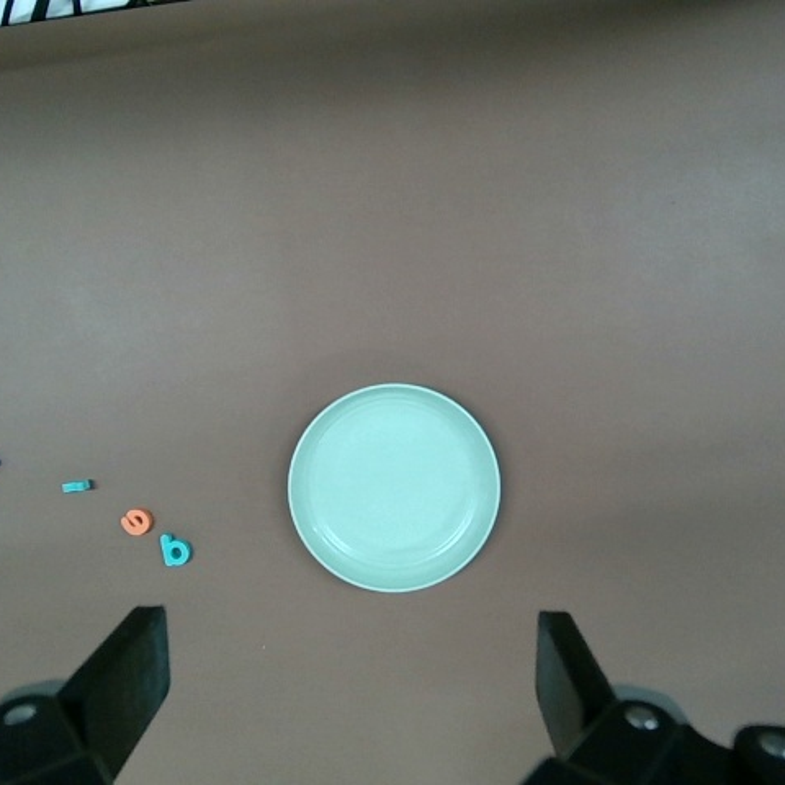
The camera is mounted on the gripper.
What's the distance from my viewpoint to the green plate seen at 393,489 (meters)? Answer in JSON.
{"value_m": 0.615}
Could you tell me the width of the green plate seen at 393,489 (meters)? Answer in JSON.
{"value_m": 0.199}
